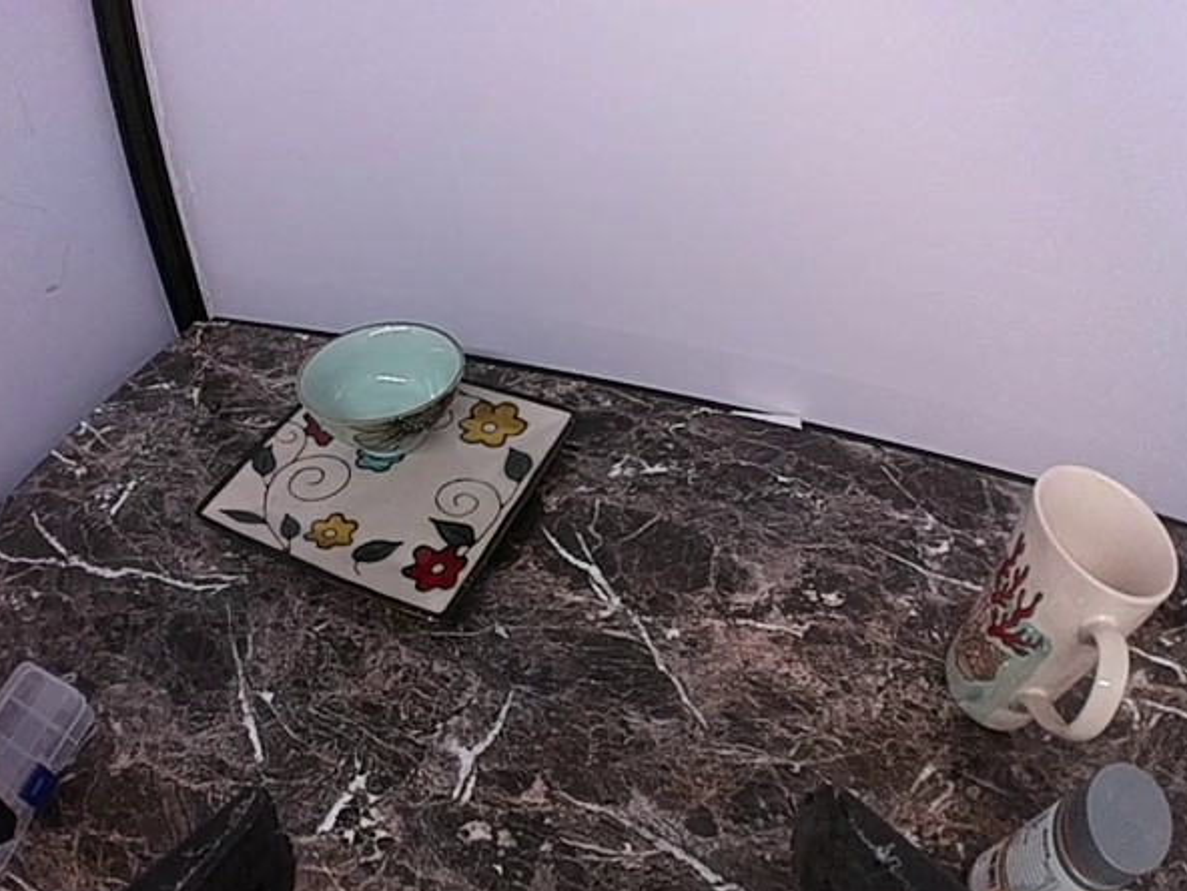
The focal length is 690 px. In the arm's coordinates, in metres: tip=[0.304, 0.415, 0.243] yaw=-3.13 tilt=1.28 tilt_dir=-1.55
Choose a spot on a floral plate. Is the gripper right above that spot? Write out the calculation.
Floral plate: at (402, 526)
Going straight down, the gripper lands: below the image
Error right in the image ≈ -0.096 m
Error up in the image ≈ 0.274 m
Image right, in the arm's axes = (cos(yaw), sin(yaw)) = (cos(-3.13), sin(-3.13)) = (-1.000, -0.012)
Image up, in the arm's axes = (-sin(yaw), cos(yaw)) = (0.012, -1.000)
Move = error right · image right + error up · image up = -0.096 · (-1.000, -0.012) + 0.274 · (0.012, -1.000) = (0.099, -0.273) m
New position = tip + move = (0.304, 0.415) + (0.099, -0.273) = (0.403, 0.142) m
Length of the move = √(0.099² + (-0.273)²) = 0.290 m
Lined up (within 0.02 m)? 0.290 ≥ 0.02, so no
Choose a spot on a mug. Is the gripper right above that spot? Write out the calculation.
Mug: at (1087, 526)
Going straight down, the gripper lands: below the image
Error right in the image ≈ 0.296 m
Error up in the image ≈ 0.169 m
Image right, in the arm's axes = (cos(yaw), sin(yaw)) = (cos(-3.13), sin(-3.13)) = (-1.000, -0.012)
Image up, in the arm's axes = (-sin(yaw), cos(yaw)) = (0.012, -1.000)
Move = error right · image right + error up · image up = 0.296 · (-1.000, -0.012) + 0.169 · (0.012, -1.000) = (-0.294, -0.173) m
New position = tip + move = (0.304, 0.415) + (-0.294, -0.173) = (0.010, 0.242) m
Length of the move = √((-0.294)² + (-0.173)²) = 0.341 m
Lined up (within 0.02 m)? 0.341 ≥ 0.02, so no
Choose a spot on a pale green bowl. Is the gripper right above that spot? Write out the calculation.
Pale green bowl: at (379, 386)
Going straight down, the gripper lands: below the image
Error right in the image ≈ -0.126 m
Error up in the image ≈ 0.384 m
Image right, in the arm's axes = (cos(yaw), sin(yaw)) = (cos(-3.13), sin(-3.13)) = (-1.000, -0.012)
Image up, in the arm's axes = (-sin(yaw), cos(yaw)) = (0.012, -1.000)
Move = error right · image right + error up · image up = -0.126 · (-1.000, -0.012) + 0.384 · (0.012, -1.000) = (0.131, -0.382) m
New position = tip + move = (0.304, 0.415) + (0.131, -0.382) = (0.435, 0.033) m
Length of the move = √(0.131² + (-0.382)²) = 0.404 m
Lined up (within 0.02 m)? 0.404 ≥ 0.02, so no
